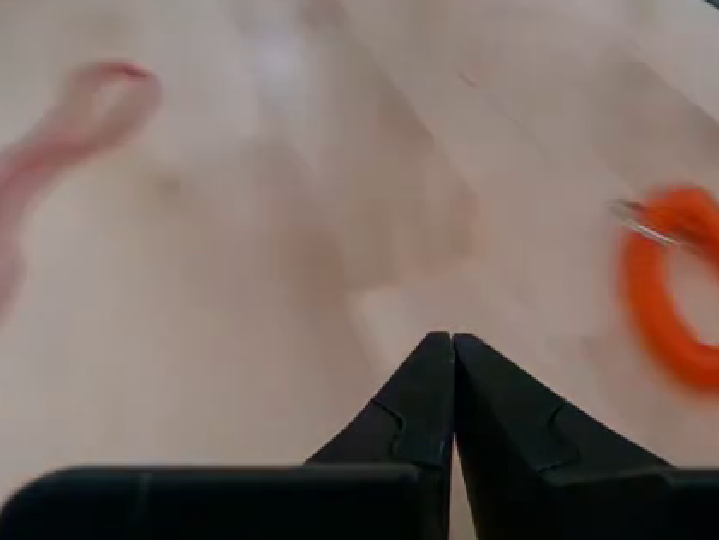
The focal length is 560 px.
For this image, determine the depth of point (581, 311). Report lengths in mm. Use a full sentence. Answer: Point (581, 311) sits 137 mm from the camera.
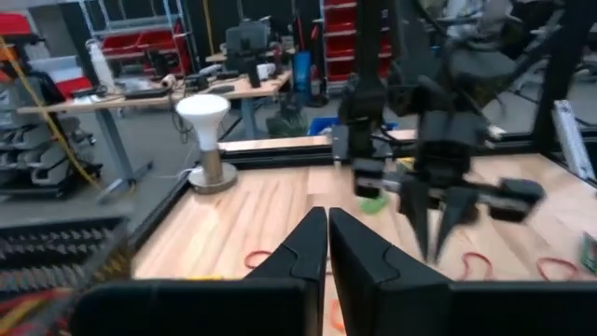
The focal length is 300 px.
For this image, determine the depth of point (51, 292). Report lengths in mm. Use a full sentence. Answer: Point (51, 292) sits 201 mm from the camera.
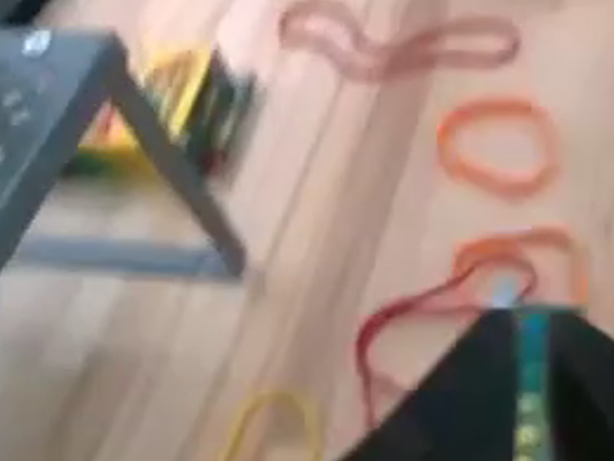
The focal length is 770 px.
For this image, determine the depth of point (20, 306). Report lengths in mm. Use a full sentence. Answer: Point (20, 306) sits 394 mm from the camera.
